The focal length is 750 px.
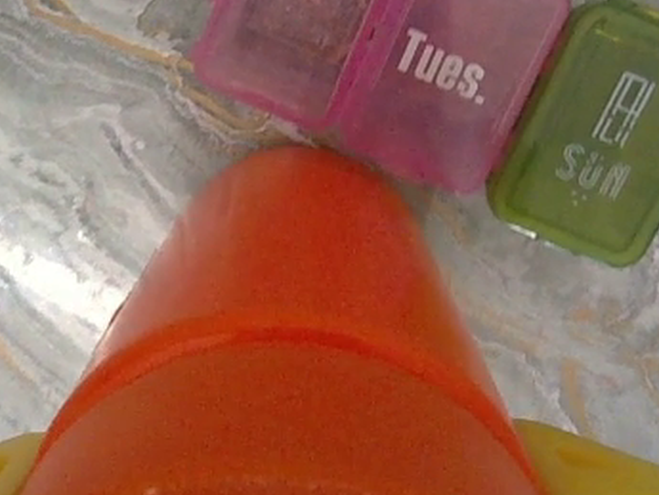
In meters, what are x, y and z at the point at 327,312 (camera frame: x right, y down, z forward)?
(0.000, 0.006, 0.070)

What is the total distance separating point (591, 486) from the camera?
0.258 feet

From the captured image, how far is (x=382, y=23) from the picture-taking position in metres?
0.12

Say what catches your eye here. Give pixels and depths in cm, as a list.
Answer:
- tall orange cylindrical plastic bottle (283, 362): 6.4 cm

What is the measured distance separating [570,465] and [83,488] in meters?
0.05

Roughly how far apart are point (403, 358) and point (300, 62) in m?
0.08

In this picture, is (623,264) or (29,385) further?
(29,385)

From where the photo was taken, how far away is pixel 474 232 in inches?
6.23

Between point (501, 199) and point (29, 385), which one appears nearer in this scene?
point (501, 199)

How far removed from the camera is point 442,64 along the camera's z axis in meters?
0.13

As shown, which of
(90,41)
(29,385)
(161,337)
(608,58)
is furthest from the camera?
(29,385)

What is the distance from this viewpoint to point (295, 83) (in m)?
0.14

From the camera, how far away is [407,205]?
0.512ft

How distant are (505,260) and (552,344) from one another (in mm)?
22

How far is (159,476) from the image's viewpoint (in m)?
0.05

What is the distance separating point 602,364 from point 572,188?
5.3 centimetres

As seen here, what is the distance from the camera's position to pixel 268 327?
0.07m

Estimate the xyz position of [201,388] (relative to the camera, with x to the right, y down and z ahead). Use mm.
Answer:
(-10, 11, 61)
